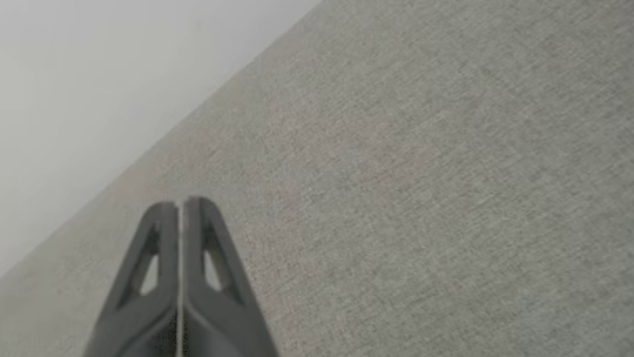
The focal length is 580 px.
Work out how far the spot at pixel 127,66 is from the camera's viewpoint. 22.5 inches
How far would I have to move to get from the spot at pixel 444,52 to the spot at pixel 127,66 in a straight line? 15.0 inches
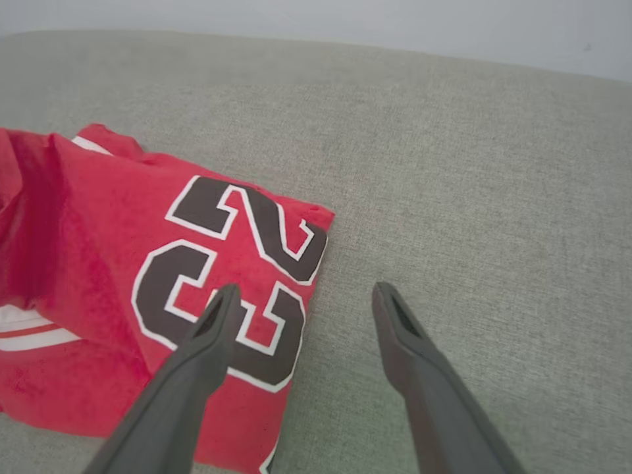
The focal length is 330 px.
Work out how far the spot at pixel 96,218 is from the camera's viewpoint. 5.9 inches
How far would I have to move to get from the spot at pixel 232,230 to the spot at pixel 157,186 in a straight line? 1.7 inches
